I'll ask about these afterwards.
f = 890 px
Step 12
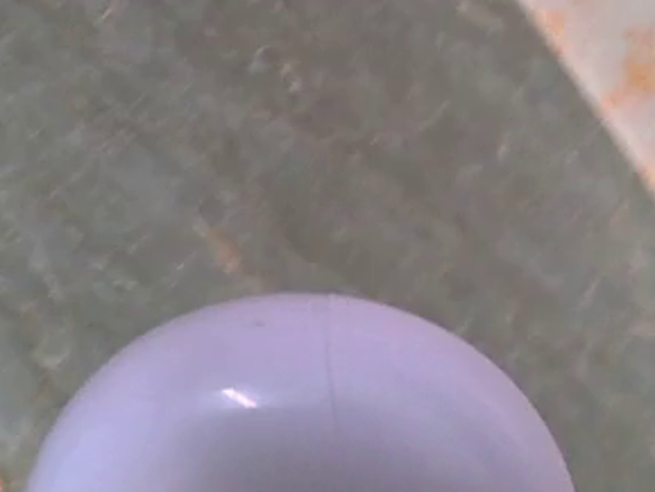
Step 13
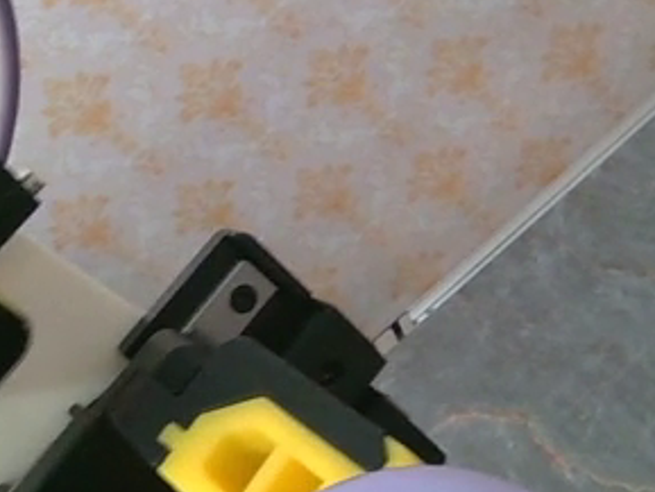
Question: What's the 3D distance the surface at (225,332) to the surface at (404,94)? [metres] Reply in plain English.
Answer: The 3D distance between the surface at (225,332) and the surface at (404,94) comes to 0.532 meters.

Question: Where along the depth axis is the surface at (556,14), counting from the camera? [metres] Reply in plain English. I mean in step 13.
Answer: The surface at (556,14) sits 0.677 meters from the camera.

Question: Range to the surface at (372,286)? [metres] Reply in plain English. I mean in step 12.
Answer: The estimated depth of the surface at (372,286) from the camera is 0.461 meters.

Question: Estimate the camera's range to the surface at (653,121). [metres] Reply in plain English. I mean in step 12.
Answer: From the lens, the surface at (653,121) is about 0.610 meters away.

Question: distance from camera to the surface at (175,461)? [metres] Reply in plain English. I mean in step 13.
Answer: The z-distance from the camera to the surface at (175,461) is 0.138 meters.

